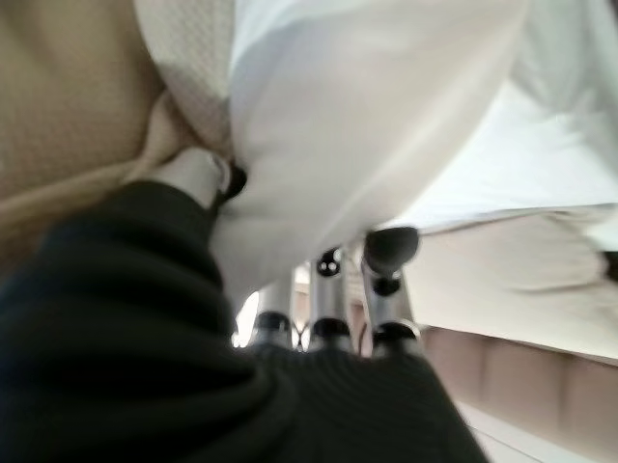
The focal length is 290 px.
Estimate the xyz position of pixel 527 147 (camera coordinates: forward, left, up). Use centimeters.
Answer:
(37.2, -32.3, 11.7)

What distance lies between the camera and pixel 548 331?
587 millimetres

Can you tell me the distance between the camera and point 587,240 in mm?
512

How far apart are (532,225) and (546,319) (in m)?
0.221

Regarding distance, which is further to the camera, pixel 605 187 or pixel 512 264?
pixel 512 264

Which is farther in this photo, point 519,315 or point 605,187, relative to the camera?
point 519,315

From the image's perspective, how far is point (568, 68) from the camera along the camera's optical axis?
1.029 feet

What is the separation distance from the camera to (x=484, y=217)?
55.1 centimetres

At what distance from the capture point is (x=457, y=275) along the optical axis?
0.642 meters

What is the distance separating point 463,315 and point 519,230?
25.9 centimetres

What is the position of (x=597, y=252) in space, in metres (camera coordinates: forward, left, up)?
(0.518, -0.587, -0.030)

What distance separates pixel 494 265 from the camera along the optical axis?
22.89 inches

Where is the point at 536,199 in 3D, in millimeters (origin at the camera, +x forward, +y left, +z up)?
(463, -416, 61)

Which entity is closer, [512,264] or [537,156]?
[537,156]

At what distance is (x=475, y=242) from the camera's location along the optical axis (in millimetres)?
584

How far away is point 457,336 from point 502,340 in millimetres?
128

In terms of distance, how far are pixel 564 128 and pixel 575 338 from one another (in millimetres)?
472

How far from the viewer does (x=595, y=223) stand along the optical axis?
476mm

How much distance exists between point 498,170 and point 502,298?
331mm

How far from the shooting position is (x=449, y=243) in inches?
24.55

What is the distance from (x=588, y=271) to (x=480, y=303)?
0.195 meters
